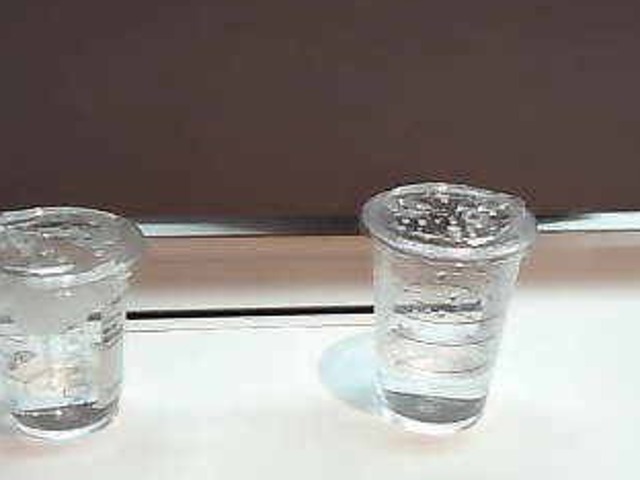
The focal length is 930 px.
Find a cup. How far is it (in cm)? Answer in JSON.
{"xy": [46, 271], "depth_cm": 45.9}
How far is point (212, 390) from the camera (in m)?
0.562
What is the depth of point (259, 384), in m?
0.569
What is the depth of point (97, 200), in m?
0.726
